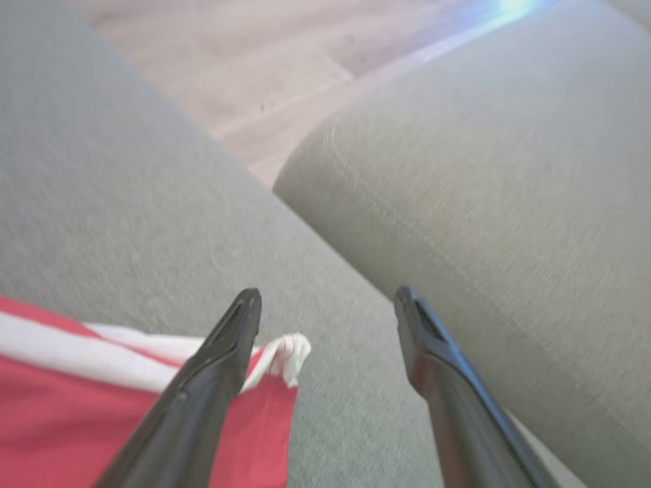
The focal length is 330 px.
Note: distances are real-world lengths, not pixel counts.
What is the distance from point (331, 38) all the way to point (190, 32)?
0.46 m

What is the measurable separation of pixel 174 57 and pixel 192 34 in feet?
0.43

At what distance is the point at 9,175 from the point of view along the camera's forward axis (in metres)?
0.20

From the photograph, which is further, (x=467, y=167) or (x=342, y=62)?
(x=342, y=62)

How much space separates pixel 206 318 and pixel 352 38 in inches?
51.15

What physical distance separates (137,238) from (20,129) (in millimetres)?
121

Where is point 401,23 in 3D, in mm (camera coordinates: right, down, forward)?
(305, -889, 1405)

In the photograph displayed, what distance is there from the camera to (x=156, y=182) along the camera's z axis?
23.4 centimetres

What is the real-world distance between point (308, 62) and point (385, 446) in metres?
1.12

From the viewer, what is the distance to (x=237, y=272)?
21.2 centimetres

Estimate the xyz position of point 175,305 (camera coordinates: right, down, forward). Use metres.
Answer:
(-0.084, 0.034, 0.184)

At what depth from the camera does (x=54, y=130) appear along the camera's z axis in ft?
0.76

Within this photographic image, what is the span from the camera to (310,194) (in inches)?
14.59

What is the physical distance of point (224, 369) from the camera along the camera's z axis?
7.7 cm

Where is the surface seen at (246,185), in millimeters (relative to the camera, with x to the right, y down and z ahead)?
(-61, -45, 262)

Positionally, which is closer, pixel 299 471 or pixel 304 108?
pixel 299 471

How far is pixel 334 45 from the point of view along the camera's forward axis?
116.3 centimetres

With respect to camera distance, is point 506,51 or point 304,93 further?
point 304,93

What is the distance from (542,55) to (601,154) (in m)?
0.20

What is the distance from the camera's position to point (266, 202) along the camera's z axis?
25.9 centimetres

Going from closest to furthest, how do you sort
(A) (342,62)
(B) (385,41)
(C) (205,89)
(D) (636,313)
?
(D) (636,313), (C) (205,89), (A) (342,62), (B) (385,41)

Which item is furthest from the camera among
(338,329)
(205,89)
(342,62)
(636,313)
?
(342,62)

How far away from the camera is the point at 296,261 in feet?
0.77
